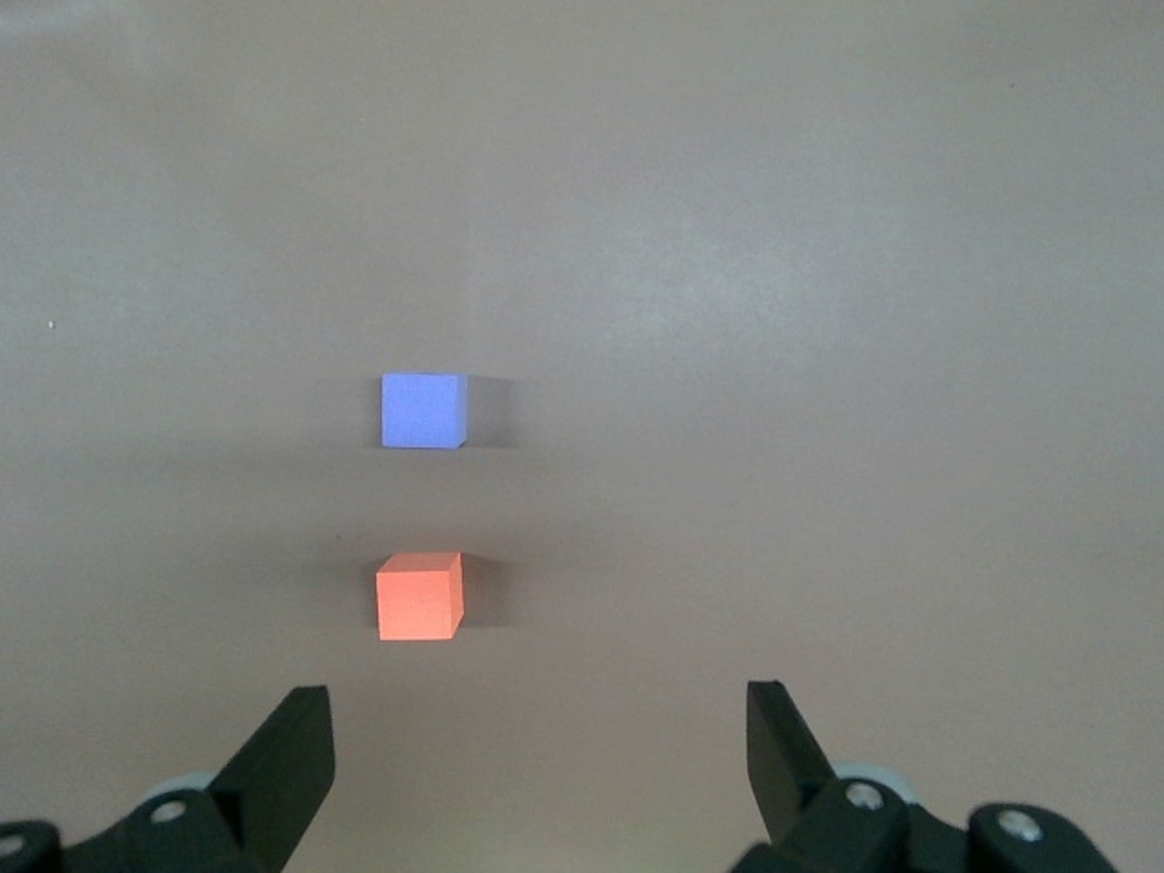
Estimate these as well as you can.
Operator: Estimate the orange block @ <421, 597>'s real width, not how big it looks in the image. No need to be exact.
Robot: About 8 centimetres, judging by the image.
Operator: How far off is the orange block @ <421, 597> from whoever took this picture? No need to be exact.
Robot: 60 centimetres or so.
